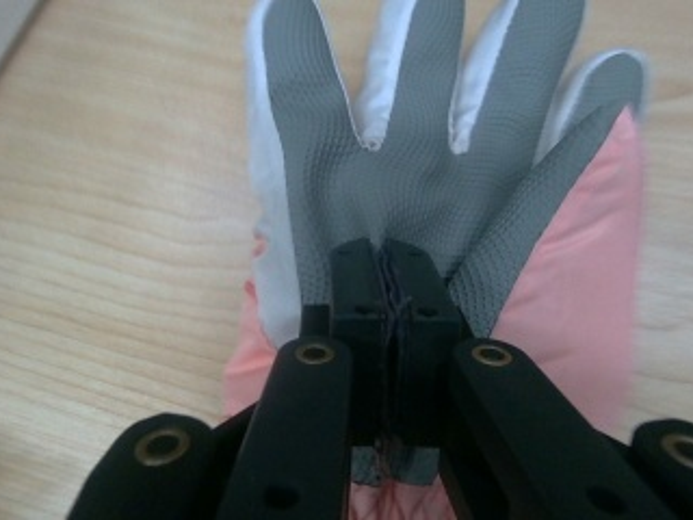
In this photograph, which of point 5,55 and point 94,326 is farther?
point 5,55

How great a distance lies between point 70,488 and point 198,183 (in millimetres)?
113

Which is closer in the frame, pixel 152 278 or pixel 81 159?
pixel 152 278

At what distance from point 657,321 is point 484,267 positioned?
61mm

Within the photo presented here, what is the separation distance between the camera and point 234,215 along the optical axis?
17.6cm

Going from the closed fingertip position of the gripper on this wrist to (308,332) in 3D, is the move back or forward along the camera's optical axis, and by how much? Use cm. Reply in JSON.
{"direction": "back", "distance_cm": 2.3}

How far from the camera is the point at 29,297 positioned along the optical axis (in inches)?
6.70

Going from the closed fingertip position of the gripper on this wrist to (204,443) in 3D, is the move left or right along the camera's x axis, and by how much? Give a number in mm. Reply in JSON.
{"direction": "left", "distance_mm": 22}

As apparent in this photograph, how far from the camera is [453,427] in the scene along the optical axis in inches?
3.00

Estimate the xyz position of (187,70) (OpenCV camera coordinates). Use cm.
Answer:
(-6.9, -8.3, 20.2)

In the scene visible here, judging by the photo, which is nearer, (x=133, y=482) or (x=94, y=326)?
(x=133, y=482)

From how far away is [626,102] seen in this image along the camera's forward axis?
16.8 cm

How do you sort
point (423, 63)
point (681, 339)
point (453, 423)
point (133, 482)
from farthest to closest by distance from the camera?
point (423, 63) → point (681, 339) → point (453, 423) → point (133, 482)

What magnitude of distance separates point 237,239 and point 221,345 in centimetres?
3.9

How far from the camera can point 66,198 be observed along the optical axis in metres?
0.18

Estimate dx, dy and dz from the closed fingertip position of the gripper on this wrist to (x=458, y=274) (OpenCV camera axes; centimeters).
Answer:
(2.9, -0.2, 3.1)

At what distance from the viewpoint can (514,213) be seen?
5.92 inches

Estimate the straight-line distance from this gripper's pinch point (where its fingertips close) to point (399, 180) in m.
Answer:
0.06

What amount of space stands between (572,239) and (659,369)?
4.7 cm

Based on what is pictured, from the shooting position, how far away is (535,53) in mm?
174

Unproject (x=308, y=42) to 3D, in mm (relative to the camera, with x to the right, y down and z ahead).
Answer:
(-14, -78, 169)

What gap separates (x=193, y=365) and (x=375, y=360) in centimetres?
9.7

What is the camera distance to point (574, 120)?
0.17 metres

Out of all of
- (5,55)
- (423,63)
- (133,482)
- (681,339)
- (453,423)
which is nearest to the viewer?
(133,482)

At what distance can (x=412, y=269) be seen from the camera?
0.10m

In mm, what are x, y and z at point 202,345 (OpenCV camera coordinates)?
(-49, 29, 159)

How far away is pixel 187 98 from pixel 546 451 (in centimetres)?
19.1
